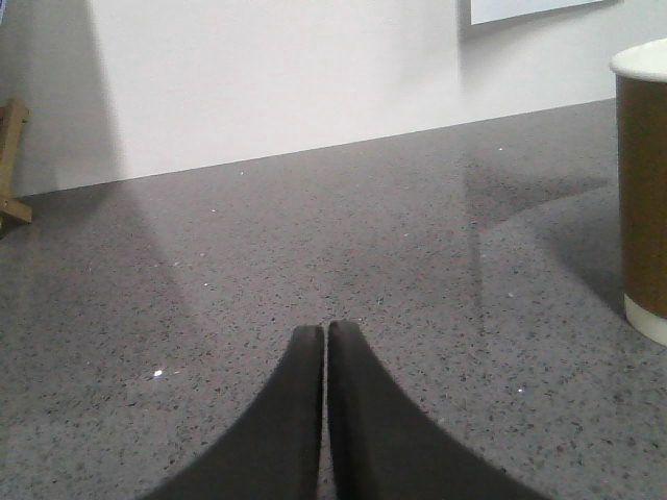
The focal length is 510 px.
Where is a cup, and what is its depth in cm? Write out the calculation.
Location: (644, 197)
Endpoints: (638, 45), (638, 331)
Span in pixels = 331 − 45 = 286 px
Physical span ≈ 13.6 cm
Depth = focal length × physical span ÷ span in pixels = 510 × 13.6 ÷ 286 = 24.3 cm
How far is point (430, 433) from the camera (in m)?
0.074
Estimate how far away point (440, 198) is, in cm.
43.1
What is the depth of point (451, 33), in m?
0.597
